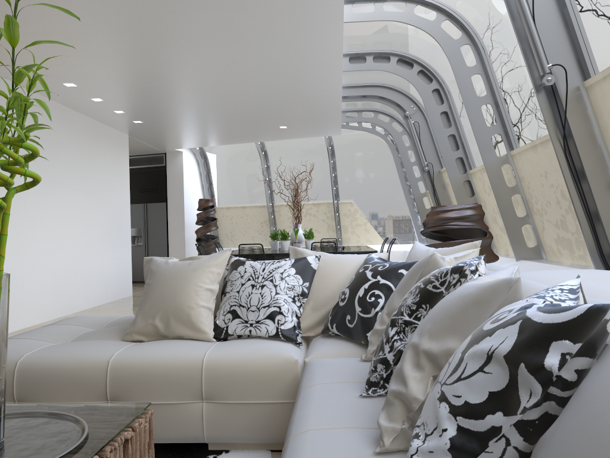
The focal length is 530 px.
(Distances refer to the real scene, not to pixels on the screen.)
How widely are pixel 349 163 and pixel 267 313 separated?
355 inches

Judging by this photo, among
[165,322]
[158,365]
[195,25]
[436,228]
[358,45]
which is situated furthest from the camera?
[358,45]

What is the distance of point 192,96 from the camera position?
7073 mm

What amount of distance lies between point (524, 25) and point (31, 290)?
19.8 ft

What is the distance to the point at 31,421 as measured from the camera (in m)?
1.80

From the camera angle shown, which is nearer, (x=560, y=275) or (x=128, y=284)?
(x=560, y=275)

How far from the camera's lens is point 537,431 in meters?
0.84

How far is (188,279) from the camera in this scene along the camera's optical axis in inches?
115

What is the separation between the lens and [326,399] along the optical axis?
5.82 feet

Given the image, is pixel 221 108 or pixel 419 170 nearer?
pixel 221 108

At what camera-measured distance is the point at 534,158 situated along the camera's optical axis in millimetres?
4382

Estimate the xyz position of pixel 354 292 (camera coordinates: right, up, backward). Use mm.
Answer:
(250, -319, -2660)

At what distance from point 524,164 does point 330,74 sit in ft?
8.54

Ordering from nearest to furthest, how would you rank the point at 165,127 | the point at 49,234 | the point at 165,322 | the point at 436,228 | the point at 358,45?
the point at 165,322 → the point at 436,228 → the point at 358,45 → the point at 49,234 → the point at 165,127

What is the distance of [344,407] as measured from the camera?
1674 millimetres

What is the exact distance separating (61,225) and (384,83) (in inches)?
198

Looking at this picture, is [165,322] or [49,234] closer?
[165,322]

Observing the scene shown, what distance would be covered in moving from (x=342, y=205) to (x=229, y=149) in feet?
9.47

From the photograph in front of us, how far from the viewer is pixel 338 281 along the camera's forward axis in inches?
117

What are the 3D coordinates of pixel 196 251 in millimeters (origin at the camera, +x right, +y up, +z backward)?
(-2476, -522, -12034)

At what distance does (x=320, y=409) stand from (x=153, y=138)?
9096mm

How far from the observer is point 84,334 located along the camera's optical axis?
3129 millimetres

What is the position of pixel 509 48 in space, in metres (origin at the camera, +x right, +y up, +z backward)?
(1.68, 1.48, -4.34)
